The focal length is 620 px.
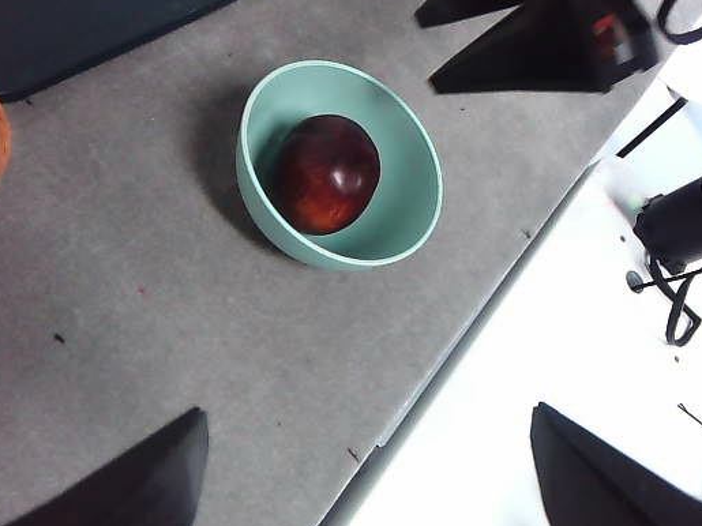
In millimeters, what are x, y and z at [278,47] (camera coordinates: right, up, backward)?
(-47, 141, -408)

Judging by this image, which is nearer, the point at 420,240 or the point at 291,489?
the point at 291,489

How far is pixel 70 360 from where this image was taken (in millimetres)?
289

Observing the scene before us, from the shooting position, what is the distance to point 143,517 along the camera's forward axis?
0.10m

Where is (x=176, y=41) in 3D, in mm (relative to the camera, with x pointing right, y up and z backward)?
(-103, 131, -372)

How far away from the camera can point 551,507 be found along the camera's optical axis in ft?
0.35

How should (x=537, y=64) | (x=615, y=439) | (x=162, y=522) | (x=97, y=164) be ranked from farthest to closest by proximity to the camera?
(x=615, y=439), (x=97, y=164), (x=537, y=64), (x=162, y=522)

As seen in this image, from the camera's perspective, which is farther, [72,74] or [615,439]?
[615,439]

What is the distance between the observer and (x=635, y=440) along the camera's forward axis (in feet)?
1.45

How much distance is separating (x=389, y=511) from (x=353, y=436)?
45 mm

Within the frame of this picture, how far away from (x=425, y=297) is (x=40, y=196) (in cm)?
22.5

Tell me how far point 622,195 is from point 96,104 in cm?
42.1

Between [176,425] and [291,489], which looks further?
[291,489]

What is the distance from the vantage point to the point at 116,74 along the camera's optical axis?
13.68 inches

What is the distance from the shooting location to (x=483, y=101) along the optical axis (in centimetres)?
48.8

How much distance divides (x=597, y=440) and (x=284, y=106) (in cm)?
29.5

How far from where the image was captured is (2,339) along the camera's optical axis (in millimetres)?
279

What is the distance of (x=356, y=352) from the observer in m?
0.36

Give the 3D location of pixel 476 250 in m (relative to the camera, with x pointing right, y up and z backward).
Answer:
(0.088, 0.009, -0.431)

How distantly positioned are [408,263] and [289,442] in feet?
0.46

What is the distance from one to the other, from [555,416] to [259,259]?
0.845ft

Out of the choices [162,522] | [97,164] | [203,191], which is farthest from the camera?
[203,191]

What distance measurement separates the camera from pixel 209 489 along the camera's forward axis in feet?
0.98
